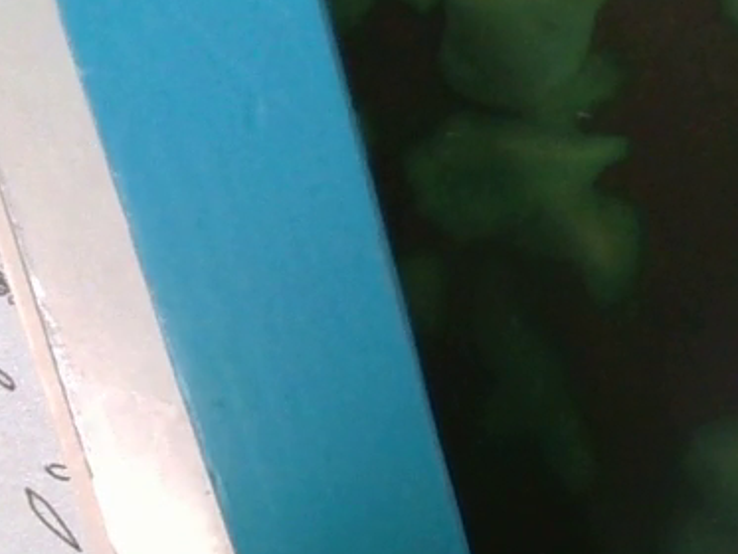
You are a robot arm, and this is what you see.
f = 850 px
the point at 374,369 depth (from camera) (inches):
2.9
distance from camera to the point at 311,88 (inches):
2.7
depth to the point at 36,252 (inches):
3.7
